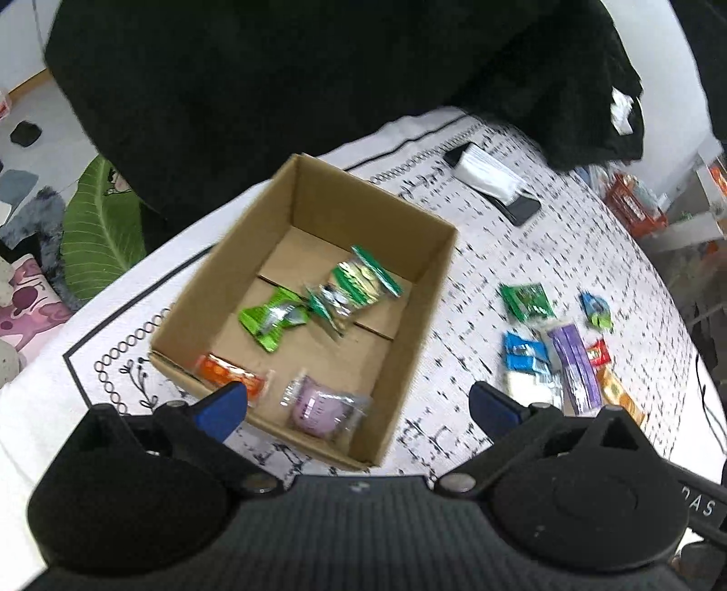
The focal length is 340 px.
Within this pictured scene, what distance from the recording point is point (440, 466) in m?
0.274

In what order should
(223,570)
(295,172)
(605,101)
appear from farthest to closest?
(605,101) → (295,172) → (223,570)

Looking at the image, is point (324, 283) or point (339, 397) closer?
point (339, 397)

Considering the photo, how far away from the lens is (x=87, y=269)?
69.1 cm

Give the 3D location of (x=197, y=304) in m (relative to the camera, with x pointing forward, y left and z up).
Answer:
(0.220, 0.114, -0.001)

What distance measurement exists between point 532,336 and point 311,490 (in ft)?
1.211

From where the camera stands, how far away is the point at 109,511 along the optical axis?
0.132 ft

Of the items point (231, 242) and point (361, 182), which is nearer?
point (231, 242)

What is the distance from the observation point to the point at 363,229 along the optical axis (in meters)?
0.314

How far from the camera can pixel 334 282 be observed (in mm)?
299

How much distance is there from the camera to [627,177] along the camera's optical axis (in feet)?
1.663

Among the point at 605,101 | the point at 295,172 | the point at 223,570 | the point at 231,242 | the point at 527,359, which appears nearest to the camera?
the point at 223,570

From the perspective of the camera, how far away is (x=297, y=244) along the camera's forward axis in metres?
0.338

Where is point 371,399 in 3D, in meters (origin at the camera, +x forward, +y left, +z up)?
(0.268, -0.010, -0.079)

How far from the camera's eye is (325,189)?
29.3 centimetres

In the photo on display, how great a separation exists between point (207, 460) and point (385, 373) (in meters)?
0.219

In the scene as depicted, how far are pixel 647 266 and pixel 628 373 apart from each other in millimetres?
271

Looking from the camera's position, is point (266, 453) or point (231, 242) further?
point (266, 453)

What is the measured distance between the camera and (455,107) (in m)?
0.526

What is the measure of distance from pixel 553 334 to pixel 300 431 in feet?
0.940

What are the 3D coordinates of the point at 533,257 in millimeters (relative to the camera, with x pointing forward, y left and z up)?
(401, -229, 60)

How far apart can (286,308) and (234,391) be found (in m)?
0.162

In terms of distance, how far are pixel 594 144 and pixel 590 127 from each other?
0.063 m
